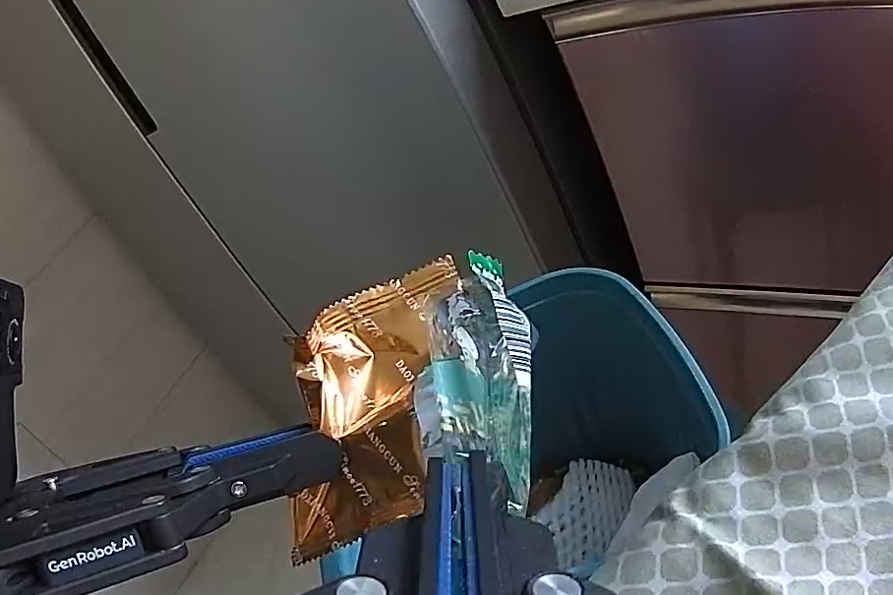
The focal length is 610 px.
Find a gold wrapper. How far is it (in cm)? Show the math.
Location: (365, 349)
Edges: (339, 545), (381, 284)
Span in pixels = sqrt((381 - 339)^2 + (545 - 284)^2) = 264 px
Real span ≈ 10.1 cm
Depth = focal length * real span / span in pixels = 610 * 10.1 / 264 = 23.3 cm
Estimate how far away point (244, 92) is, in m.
0.583
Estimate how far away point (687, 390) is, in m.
0.273
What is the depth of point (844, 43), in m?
0.344
